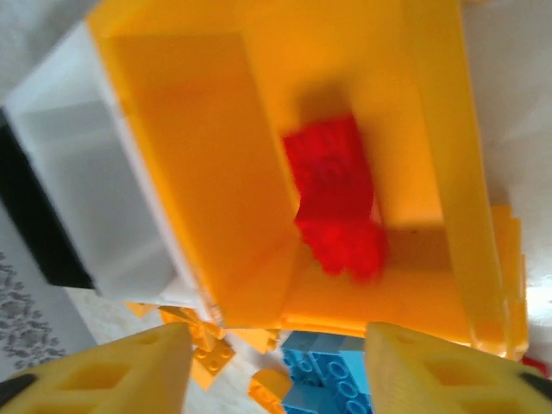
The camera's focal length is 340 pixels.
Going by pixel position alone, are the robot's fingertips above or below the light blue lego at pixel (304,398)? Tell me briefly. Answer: The robot's fingertips appear above the light blue lego at pixel (304,398) in the image.
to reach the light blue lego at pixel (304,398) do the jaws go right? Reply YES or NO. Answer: YES
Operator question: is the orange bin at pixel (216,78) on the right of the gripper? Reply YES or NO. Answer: NO
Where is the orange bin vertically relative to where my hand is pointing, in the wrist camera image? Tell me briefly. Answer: 5.9 cm up in the wrist view.
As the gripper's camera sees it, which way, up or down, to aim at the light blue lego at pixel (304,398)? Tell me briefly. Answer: Go down.
